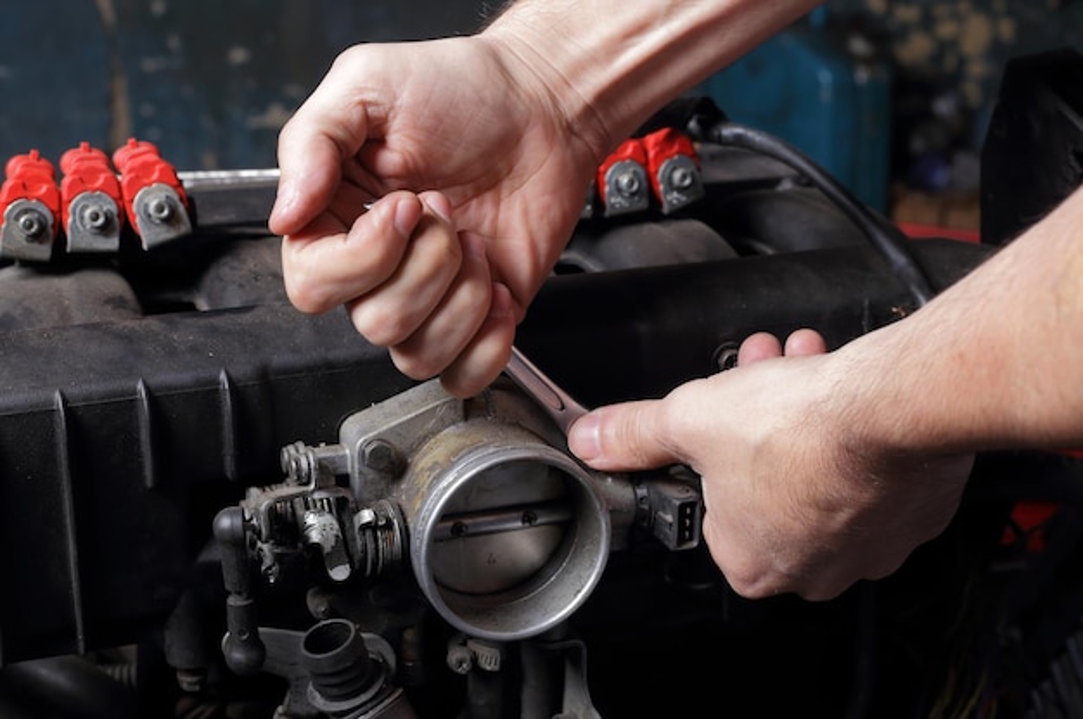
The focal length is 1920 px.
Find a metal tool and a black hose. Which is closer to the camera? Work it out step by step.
Metal tool: pixel (544, 391), depth ≈ 74.9 cm
Black hose: pixel (839, 197), depth ≈ 89.0 cm
Comparison: 74.9 < 89.0
Closer to the camera: metal tool
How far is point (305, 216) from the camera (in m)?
0.700
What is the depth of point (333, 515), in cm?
69.6
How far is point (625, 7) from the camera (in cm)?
83.6
